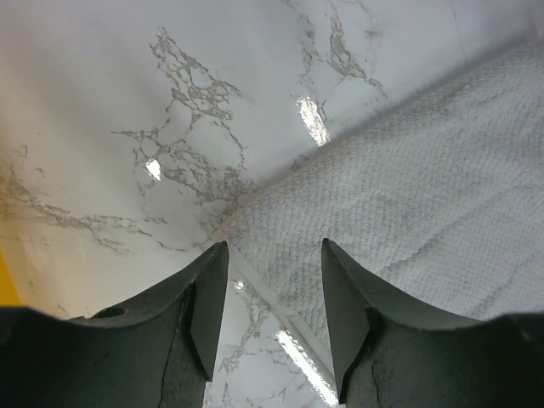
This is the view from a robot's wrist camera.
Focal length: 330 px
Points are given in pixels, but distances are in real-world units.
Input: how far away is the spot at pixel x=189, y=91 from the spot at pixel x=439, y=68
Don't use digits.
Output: fifteen centimetres
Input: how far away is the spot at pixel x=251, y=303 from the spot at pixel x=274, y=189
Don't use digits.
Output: eight centimetres
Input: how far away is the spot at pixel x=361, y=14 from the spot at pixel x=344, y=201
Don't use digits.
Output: ten centimetres
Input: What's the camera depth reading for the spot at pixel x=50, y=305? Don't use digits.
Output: nineteen centimetres
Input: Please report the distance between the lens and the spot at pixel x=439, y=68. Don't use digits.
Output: twenty centimetres
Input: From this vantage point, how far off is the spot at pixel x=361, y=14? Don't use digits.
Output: eighteen centimetres
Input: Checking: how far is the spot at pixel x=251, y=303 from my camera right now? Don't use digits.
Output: twenty-two centimetres
